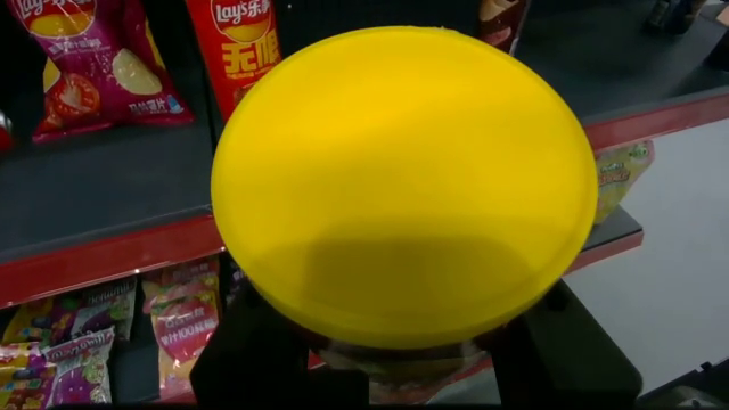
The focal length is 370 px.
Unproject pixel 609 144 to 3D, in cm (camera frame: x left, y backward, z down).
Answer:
(-30.9, -46.8, -8.7)

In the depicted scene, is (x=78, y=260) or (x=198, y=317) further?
(x=198, y=317)

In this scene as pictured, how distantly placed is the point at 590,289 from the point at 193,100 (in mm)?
1430

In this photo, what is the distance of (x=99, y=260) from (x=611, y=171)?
919mm

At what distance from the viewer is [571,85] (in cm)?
50.3

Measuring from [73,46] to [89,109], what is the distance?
63 mm

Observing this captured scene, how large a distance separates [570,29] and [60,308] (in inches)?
41.69

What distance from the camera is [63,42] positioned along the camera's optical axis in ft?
1.19

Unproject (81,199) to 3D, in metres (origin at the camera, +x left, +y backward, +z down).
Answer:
(0.275, -0.349, -0.012)

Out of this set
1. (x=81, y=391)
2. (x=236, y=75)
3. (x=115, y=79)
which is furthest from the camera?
(x=81, y=391)

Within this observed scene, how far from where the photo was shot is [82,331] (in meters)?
0.66

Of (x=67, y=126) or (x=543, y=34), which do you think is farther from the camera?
(x=543, y=34)

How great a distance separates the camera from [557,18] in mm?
656

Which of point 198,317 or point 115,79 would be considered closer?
point 115,79

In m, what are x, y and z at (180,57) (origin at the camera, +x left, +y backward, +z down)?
(0.257, -0.501, -0.213)

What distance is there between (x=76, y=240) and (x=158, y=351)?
422mm

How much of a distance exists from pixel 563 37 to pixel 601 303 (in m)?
1.07

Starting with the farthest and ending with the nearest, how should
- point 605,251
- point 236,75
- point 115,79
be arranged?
point 605,251 > point 115,79 > point 236,75

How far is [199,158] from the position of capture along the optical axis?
1.292 feet

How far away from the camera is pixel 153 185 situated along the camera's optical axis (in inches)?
14.36

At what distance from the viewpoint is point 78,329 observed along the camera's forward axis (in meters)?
0.66

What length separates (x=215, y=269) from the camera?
0.75m

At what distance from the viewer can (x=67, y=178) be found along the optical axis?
370 millimetres
